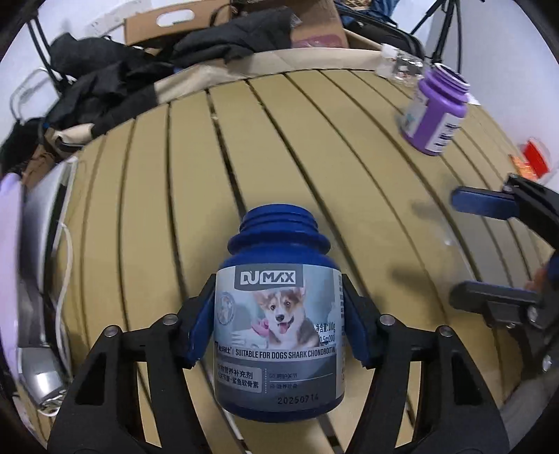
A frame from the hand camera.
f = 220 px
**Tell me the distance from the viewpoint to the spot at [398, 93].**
about 9.9 inches

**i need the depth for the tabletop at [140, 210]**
about 6.5 inches

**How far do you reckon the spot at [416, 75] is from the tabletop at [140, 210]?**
about 17.5 inches

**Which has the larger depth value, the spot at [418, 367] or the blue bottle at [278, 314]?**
the spot at [418, 367]

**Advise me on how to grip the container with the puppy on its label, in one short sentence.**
Hold it around the sides of its body, keeping it upright, and squeeze only as firmly as needed.

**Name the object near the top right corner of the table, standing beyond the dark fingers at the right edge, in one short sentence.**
It is a small purple bottle with a label on it.

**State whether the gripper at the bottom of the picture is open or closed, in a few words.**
Open, around the blue bottle.

